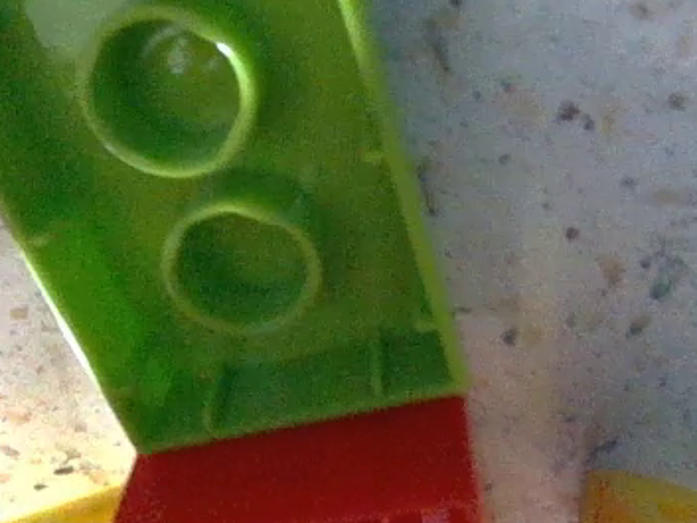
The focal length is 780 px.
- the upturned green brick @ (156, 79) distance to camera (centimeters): 7
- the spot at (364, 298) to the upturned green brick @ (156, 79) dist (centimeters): 3
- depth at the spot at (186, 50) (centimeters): 7
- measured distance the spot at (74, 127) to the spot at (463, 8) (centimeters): 4
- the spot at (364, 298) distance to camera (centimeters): 8
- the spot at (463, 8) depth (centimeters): 6
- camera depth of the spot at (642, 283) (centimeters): 8
